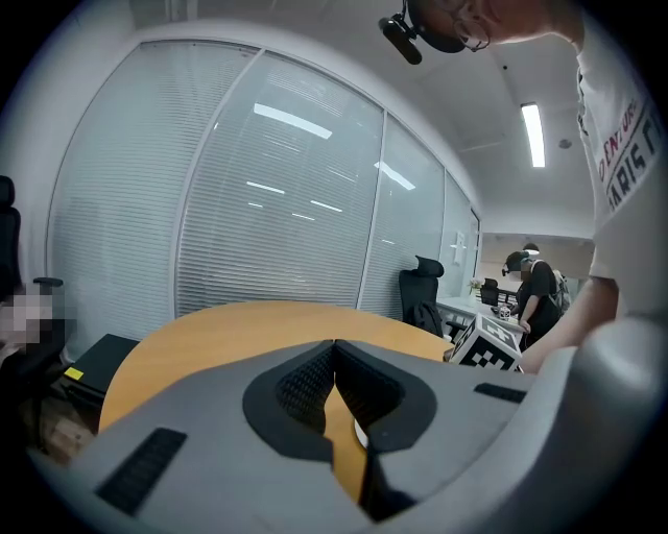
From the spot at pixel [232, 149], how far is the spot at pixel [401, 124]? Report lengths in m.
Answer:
Approximately 1.427 m.
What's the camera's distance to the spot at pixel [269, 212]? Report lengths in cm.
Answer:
The camera is 73.4 cm from the spot at pixel [269, 212].
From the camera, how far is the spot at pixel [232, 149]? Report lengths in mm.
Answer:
It's 595 mm away.
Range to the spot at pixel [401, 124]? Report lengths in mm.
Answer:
1095 mm from the camera.
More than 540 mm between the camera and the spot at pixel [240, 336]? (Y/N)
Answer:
N
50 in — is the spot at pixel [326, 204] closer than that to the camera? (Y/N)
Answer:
Y
